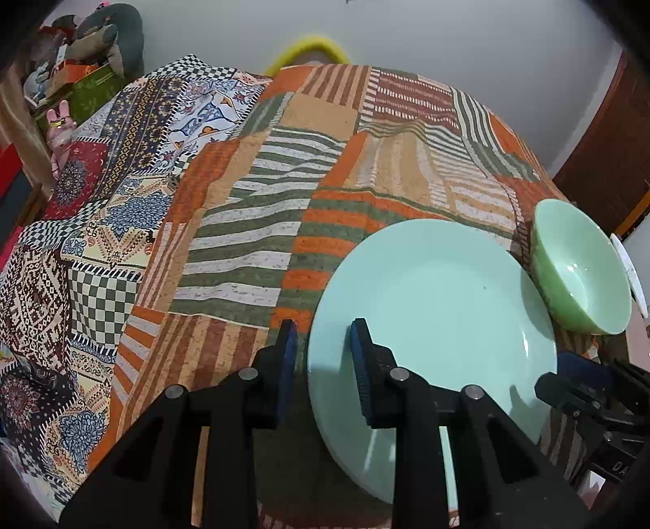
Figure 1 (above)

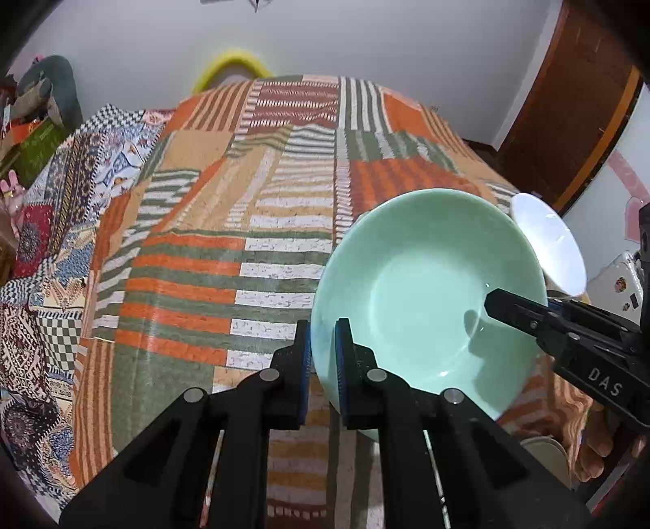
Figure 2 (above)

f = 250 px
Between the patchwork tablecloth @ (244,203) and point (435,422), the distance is 23.4 centimetres.
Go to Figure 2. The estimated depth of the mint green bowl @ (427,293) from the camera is 15.1 centimetres.
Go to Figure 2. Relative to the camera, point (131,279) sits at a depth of 17.8 centimetres.
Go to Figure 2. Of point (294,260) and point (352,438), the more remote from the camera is point (294,260).
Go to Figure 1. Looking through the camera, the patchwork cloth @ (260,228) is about 17.8 centimetres away.
